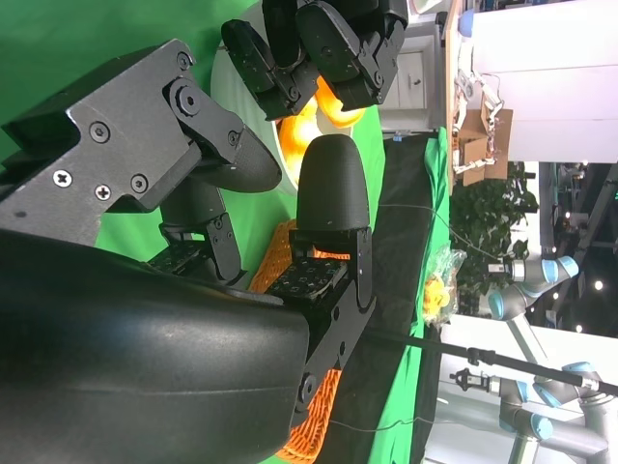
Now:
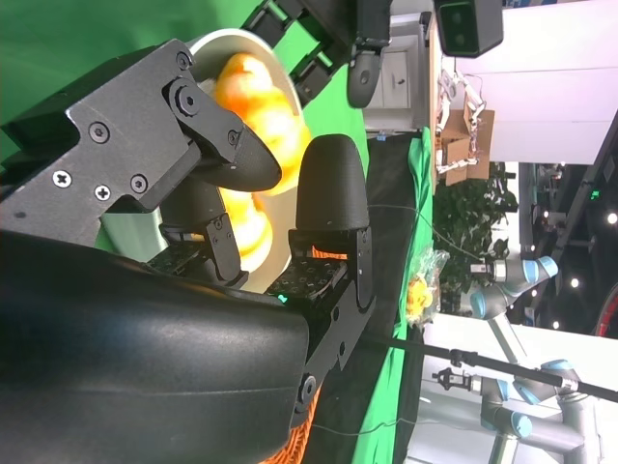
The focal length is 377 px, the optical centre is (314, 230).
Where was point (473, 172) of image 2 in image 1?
[491, 172]
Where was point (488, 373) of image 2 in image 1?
[506, 374]
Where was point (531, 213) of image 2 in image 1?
[552, 213]
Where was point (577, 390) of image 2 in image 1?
[599, 390]
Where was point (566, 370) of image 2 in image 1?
[588, 372]
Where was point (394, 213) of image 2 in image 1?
[410, 212]
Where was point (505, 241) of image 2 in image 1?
[525, 242]
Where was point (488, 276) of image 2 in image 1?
[506, 277]
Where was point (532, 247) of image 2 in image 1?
[553, 249]
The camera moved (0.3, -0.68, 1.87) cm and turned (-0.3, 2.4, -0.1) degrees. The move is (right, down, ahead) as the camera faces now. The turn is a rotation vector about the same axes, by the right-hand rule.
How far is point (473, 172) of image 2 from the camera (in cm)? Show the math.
In image 1: (491, 172)
Lens distortion: small
With the camera's turn undone = (491, 172) rotated by (0.3, -2.4, 0.1) degrees = (472, 171)
Parallax in x = 472 - 473 = -1 px, too small to triangulate
Estimated depth: about 242.6 cm
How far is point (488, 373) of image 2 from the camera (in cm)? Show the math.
In image 1: (506, 374)
Lens distortion: small
With the camera's turn undone = (506, 374) rotated by (0.3, -2.4, 0.1) degrees = (486, 369)
Parallax in y = 369 - 373 = -4 px, too small to triangulate
Estimated depth: about 143.6 cm
